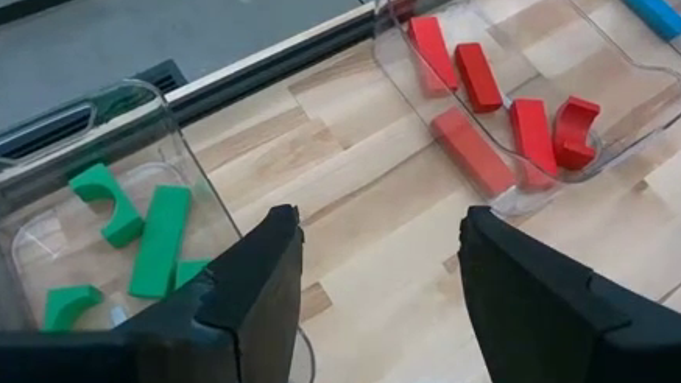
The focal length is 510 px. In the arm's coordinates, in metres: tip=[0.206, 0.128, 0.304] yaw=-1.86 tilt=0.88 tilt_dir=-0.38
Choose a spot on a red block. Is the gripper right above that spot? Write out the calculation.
Red block: pixel (472, 63)
Going straight down, the gripper lands at: (305, 375)
Gap right in the picture ≈ 0.160 m
Gap up in the picture ≈ 0.287 m
Picture right, in the arm's axes = (cos(yaw), sin(yaw)) = (cos(-1.86), sin(-1.86)) = (-0.285, -0.958)
Picture up, in the arm's axes = (-sin(yaw), cos(yaw)) = (0.958, -0.285)
Move = gap right * picture right + gap up * picture up = 0.160 * (-0.285, -0.958) + 0.287 * (0.958, -0.285) = (0.229, -0.235) m
Goal = tip + move = (0.206, 0.128) + (0.229, -0.235) = (0.435, -0.107) m
Length of the move = sqrt(0.229^2 + (-0.235)^2) = 0.328 m
Lined up (within 0.02 m)? 0.328 >= 0.02, so no
